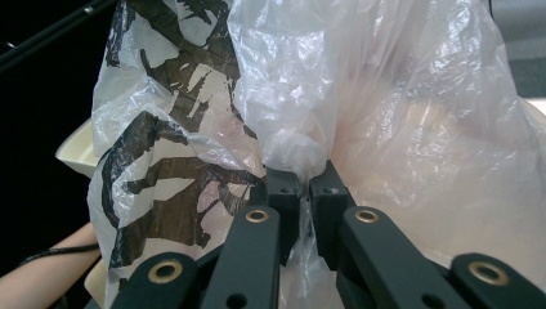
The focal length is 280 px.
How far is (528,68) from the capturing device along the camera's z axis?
1322 mm

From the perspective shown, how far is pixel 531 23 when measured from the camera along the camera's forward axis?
5.015 feet

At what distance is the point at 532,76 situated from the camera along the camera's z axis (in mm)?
1283
